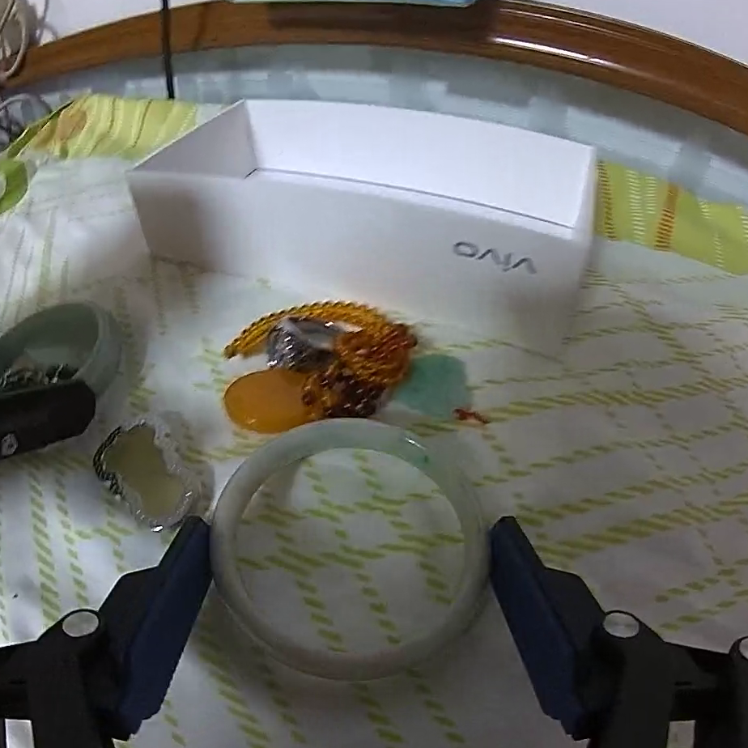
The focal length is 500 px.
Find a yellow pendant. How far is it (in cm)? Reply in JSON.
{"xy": [265, 402], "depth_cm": 14.9}
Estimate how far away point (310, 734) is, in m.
0.095
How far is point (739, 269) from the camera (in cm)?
18.8
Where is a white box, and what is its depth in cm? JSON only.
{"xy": [423, 216], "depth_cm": 14.3}
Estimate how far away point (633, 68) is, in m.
0.186
